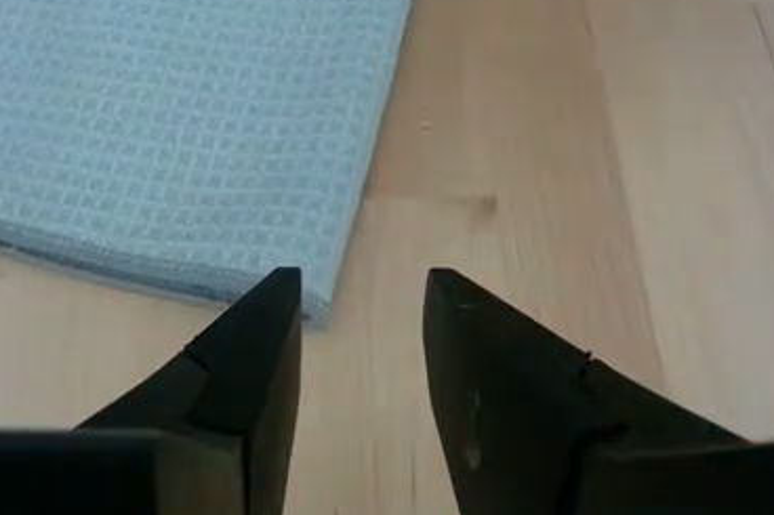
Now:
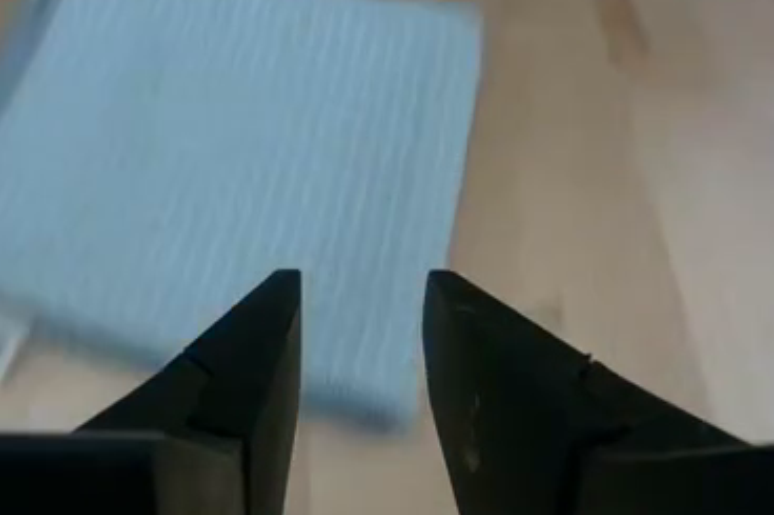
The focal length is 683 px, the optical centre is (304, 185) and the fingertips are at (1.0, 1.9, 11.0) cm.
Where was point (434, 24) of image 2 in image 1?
out of view
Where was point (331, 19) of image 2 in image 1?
out of view
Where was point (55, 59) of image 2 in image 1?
out of view
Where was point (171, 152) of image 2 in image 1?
[101, 61]
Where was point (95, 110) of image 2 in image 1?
[28, 21]
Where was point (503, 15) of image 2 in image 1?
out of view
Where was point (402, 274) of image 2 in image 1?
[330, 172]
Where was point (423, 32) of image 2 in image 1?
out of view
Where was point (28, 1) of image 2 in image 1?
out of view
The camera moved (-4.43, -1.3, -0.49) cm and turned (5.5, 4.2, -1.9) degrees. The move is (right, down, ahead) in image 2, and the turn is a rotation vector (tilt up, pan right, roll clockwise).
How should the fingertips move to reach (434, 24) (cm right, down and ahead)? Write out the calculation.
Match in image 1: out of view, so can't triangulate
Estimated depth ≈ 30.3 cm
Right of the camera = (x - centre x) * depth / focal length = (434 - 304) * 30.3 / 683 = 5.8 cm
Down from the camera = (y - centre y) * depth / focal length = (24 - 185) * 30.3 / 683 = -7.1 cm
From the fingertips = (right, down, depth) - fingertips = (5.8, -7.1, 30.3) - (1.0, 1.9, 11.0) = (4.8, -9.0, 19.3) cm
If I closed now, would that point be between the fingertips? no
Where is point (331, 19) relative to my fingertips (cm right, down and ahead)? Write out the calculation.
Match in image 1: out of view, so can't triangulate
Estimated depth ≈ 30.1 cm
Right of the camera = (x - centre x) * depth / focal length = (331 - 304) * 30.1 / 683 = 1.2 cm
Down from the camera = (y - centre y) * depth / focal length = (19 - 185) * 30.1 / 683 = -7.3 cm
From the fingertips = (right, down, depth) - fingertips = (1.2, -7.3, 30.1) - (1.0, 1.9, 11.0) = (0.2, -9.2, 19.1) cm
If I closed now, would that point be between the fingertips? no
